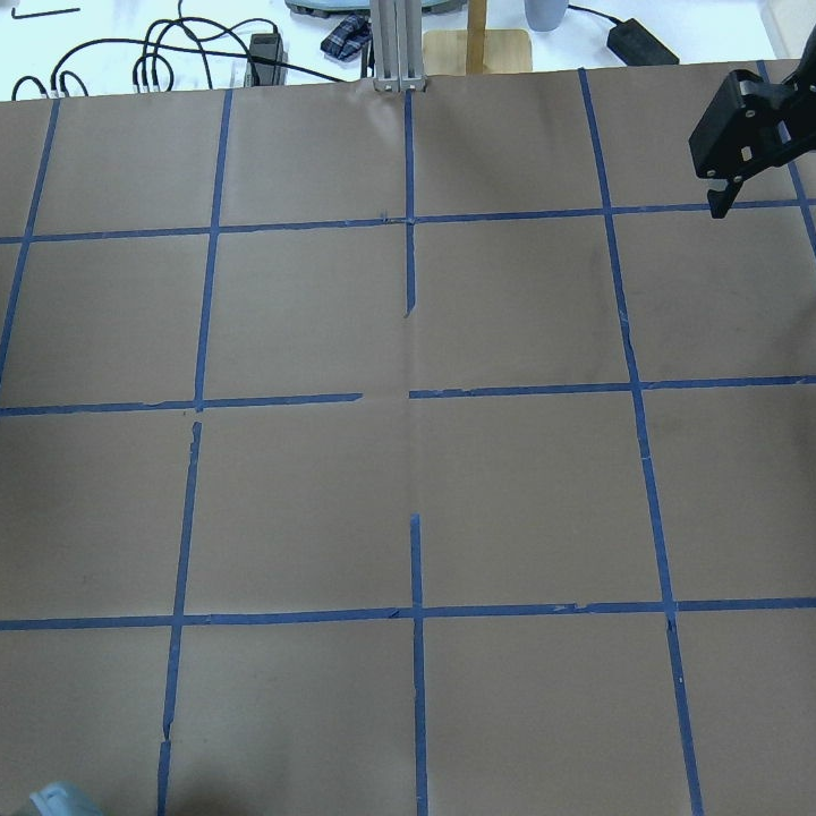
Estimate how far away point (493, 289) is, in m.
0.94
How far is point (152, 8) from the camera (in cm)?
128.0
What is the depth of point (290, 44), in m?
1.23
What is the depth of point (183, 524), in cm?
83.6
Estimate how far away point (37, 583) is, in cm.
81.8
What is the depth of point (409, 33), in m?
0.98
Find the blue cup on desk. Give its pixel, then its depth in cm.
(543, 15), 118.1 cm
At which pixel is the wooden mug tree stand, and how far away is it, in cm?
(476, 49), 113.7 cm
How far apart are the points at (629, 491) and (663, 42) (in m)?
0.72
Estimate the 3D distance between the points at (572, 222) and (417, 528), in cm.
42.5
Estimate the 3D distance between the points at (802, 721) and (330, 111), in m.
0.89
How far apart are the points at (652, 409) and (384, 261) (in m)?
0.36
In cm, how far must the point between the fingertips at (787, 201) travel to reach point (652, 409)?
37.3
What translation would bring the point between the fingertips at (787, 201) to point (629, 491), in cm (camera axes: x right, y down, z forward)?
-1.2, 22.2, 30.7
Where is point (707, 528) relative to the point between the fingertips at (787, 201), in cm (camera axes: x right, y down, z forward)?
6.2, 25.7, 28.8
